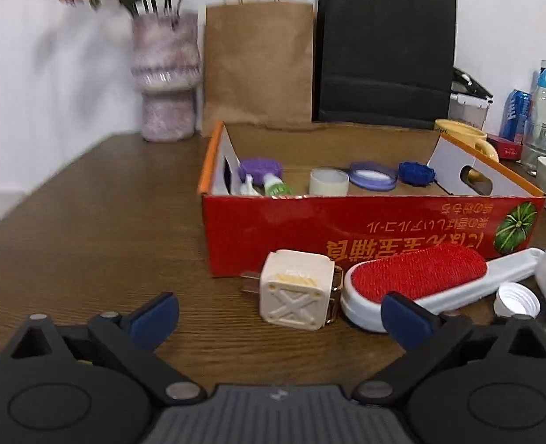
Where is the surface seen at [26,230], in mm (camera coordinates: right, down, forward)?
(-272, 11, 287)

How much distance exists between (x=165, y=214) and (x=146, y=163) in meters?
0.17

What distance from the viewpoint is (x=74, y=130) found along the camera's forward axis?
25.82 inches

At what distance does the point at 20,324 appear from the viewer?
0.18m

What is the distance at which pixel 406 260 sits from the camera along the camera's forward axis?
0.729 ft

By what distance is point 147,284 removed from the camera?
0.773ft

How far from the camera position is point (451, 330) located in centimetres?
8.1

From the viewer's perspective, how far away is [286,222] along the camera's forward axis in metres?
0.22

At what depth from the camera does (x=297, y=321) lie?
0.20 metres

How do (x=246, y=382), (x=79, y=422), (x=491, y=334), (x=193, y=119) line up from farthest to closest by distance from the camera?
(x=193, y=119)
(x=246, y=382)
(x=491, y=334)
(x=79, y=422)

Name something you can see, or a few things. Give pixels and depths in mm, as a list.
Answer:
- cream plug cube (297, 291): 189 mm
- red box (371, 230): 234 mm

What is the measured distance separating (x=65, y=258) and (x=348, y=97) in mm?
490

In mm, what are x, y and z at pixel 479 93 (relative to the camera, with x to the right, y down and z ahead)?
(415, -258, 529)

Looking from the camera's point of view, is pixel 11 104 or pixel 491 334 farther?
pixel 11 104

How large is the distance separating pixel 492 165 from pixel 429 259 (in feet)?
0.67

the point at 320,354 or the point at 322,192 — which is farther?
the point at 322,192

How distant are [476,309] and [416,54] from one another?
1.521 feet

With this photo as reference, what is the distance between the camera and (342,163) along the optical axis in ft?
1.46
